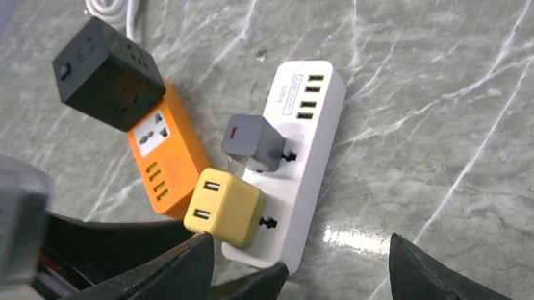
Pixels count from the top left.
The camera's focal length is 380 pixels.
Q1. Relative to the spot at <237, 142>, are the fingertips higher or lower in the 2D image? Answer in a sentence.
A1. The fingertips are lower in the 2D image.

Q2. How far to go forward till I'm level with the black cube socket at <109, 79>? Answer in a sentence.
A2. Only counting the approach direction, the black cube socket at <109, 79> is forward of the fingertip plane by 0.181 m.

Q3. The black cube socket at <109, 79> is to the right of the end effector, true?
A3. no

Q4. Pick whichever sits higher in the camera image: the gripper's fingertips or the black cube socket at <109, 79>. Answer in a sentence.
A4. The black cube socket at <109, 79> is higher in the camera image.

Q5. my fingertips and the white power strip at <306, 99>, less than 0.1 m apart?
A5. no

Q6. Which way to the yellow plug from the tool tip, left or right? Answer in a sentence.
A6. To center on the yellow plug, the arm must translate left.

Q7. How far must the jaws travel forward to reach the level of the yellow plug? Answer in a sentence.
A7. Along where the gripper points, the separation between its tips and the yellow plug is 0.061 m.

